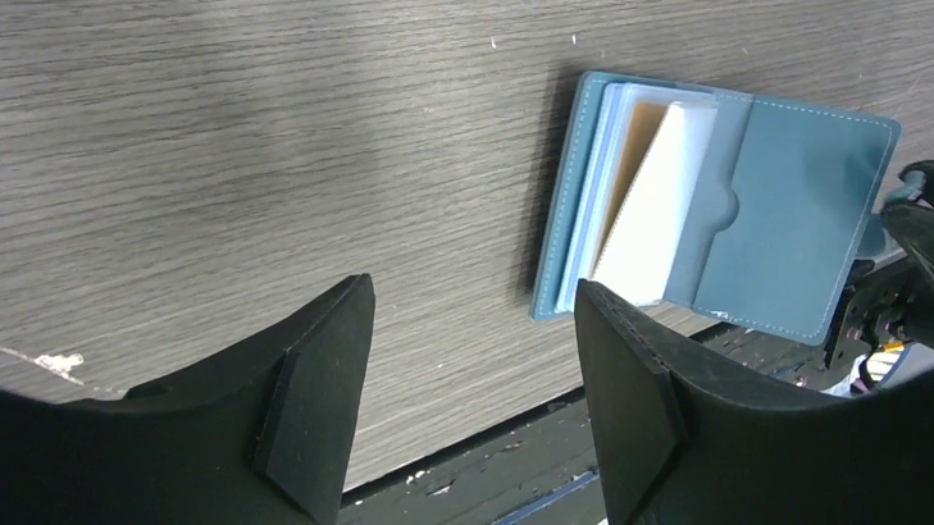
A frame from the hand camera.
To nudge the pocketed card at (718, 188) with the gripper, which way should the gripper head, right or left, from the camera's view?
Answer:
right
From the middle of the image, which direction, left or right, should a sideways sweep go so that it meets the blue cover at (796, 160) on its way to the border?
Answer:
right
